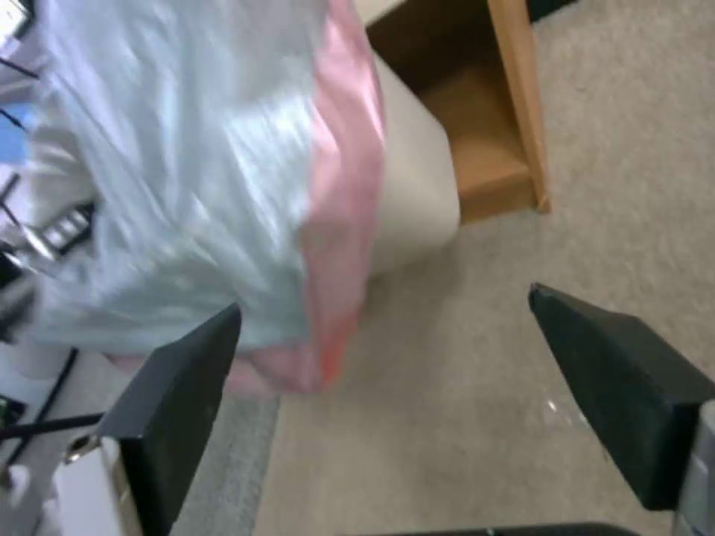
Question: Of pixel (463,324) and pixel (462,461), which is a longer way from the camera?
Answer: Pixel (463,324).

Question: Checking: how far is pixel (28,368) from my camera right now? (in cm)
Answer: Roughly 112.8 centimetres.

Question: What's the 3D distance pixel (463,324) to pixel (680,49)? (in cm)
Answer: Roughly 41.7 centimetres.

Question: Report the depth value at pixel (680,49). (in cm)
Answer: Roughly 49.6 centimetres.

